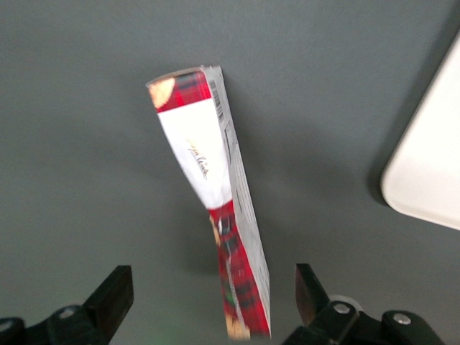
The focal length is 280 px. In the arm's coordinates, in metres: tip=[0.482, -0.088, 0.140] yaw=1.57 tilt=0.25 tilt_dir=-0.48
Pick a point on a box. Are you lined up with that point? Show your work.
Box: at (215, 187)
Where the gripper would land: (222, 223)
Error right in the picture ≈ -0.005 m
Error up in the picture ≈ 0.028 m
Picture right, in the arm's axes = (cos(yaw), sin(yaw)) = (cos(1.57), sin(1.57)) = (0.001, 1.000)
Picture up, in the arm's axes = (-sin(yaw), cos(yaw)) = (-1.000, 0.001)
Move = error right × picture right + error up × picture up = -0.005 × (0.001, 1.000) + 0.028 × (-1.000, 0.001) = (-0.028, -0.005) m
Goal = tip + move = (0.482, -0.088) + (-0.028, -0.005) = (0.454, -0.093) m
Length of the move = √((-0.028)² + (-0.005)²) = 0.028 m
Lined up (within 0.02 m)? 0.028 ≥ 0.02, so no
